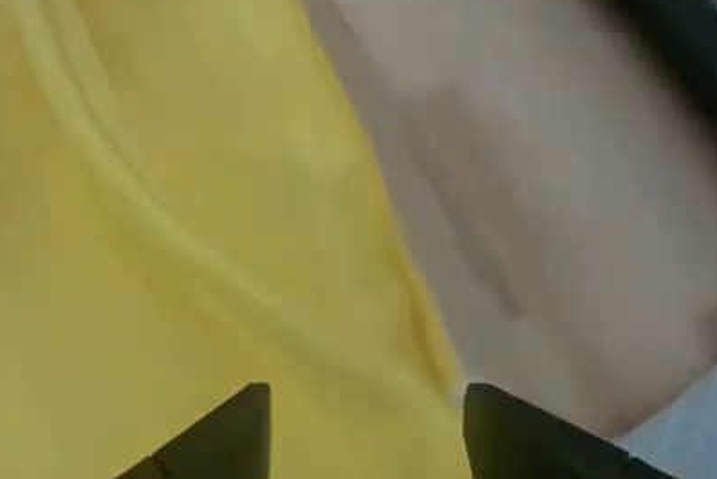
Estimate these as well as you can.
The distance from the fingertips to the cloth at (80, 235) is 14 cm.
